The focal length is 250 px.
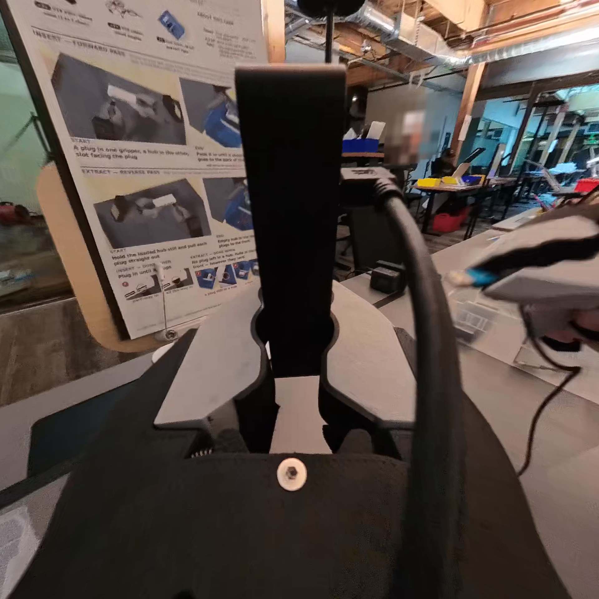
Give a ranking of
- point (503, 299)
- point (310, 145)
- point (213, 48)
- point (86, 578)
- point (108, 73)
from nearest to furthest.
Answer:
point (86, 578) < point (310, 145) < point (503, 299) < point (108, 73) < point (213, 48)

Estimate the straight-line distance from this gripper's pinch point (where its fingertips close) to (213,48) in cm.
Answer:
40.1

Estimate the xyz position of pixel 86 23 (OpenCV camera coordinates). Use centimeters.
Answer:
(-22.4, -28.9, 26.4)

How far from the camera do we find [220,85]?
35.1 centimetres

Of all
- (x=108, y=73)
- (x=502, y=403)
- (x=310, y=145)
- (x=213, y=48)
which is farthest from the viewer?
(x=502, y=403)

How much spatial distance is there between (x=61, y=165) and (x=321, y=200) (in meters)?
0.346

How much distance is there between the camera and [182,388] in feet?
0.234

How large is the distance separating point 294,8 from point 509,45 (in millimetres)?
3781

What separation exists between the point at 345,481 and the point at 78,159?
0.382 m

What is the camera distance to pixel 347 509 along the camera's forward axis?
4.5 centimetres

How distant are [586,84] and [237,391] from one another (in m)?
7.541

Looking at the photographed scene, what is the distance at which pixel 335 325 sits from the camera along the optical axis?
9.5 centimetres

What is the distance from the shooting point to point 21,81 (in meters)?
4.258

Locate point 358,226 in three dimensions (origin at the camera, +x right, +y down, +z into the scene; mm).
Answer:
(242, -301, 1028)

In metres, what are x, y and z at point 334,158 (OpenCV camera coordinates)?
(0.009, -0.034, 0.061)

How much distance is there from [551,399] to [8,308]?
3.204 meters

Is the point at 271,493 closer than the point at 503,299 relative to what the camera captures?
Yes

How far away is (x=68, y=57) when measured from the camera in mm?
259

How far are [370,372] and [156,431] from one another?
2.32 inches

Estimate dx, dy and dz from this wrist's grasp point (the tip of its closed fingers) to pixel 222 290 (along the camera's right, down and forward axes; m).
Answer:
(-0.115, -0.004, 0.233)

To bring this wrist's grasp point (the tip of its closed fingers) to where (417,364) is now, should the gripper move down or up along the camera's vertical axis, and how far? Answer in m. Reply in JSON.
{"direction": "down", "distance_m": 0.023}

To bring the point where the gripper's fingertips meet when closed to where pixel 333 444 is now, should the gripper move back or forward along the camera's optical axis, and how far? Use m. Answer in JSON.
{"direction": "forward", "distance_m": 0.198}

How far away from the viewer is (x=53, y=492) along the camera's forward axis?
28.9 cm

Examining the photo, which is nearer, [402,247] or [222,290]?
[402,247]

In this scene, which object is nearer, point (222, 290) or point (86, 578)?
point (86, 578)

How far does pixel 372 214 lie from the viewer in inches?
43.30

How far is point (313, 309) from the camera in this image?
8.9 cm
